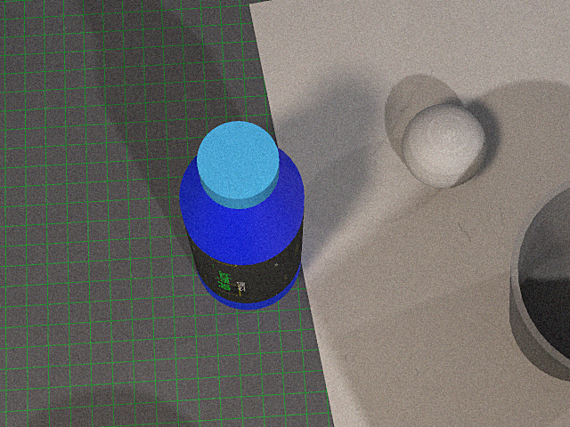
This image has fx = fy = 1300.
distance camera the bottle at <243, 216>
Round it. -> 49 cm
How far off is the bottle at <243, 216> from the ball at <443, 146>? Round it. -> 14 cm
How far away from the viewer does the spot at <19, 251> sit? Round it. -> 62 cm
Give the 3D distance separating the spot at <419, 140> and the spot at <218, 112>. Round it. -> 10 cm
